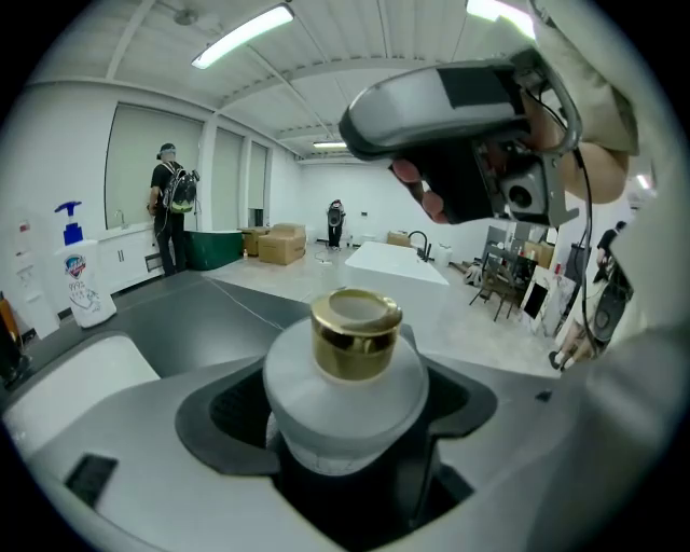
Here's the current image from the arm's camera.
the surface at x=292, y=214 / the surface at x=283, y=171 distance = 1.38 m
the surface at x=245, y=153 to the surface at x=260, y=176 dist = 0.79 m
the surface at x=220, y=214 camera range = 2.83 m
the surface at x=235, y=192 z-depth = 3.05 m
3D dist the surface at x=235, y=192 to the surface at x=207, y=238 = 1.71 m
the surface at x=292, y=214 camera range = 5.06 m
